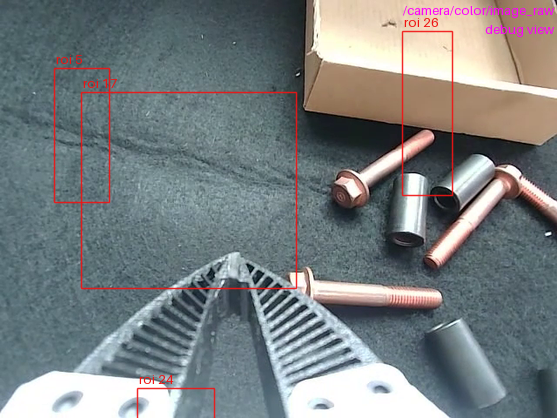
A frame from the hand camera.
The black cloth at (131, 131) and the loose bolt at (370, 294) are thirteen centimetres apart.
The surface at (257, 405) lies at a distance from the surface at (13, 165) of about fourteen centimetres.
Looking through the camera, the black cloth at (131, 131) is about nineteen centimetres away.
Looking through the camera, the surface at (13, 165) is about seventeen centimetres away.
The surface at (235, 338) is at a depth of sixteen centimetres.
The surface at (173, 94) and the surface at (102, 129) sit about four centimetres from each other.
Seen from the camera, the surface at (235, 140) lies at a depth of nineteen centimetres.
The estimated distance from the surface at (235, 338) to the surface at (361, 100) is thirteen centimetres.
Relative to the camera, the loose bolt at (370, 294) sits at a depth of seventeen centimetres.
